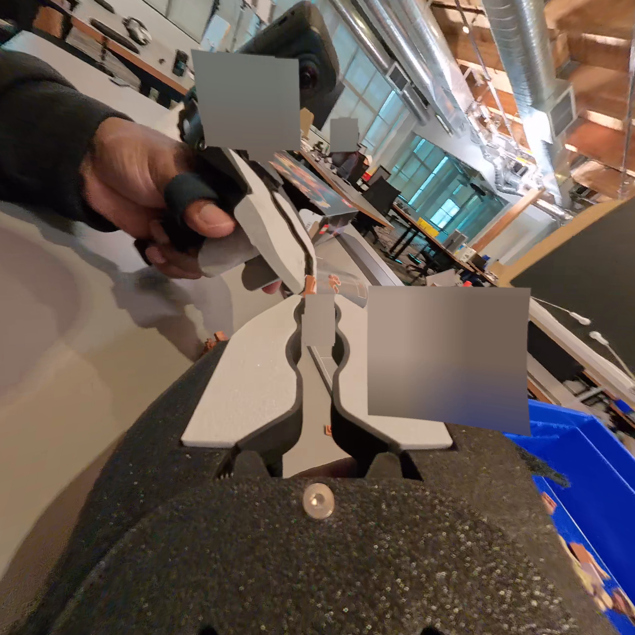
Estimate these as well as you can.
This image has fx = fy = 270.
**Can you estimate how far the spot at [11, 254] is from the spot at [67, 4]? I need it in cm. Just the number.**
247.8

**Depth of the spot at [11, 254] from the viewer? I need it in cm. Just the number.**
17.6

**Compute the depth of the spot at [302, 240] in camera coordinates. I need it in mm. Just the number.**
170

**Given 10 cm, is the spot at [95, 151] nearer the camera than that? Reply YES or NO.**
NO

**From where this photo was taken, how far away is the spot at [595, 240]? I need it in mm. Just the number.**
453

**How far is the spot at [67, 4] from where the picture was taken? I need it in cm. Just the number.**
149.7

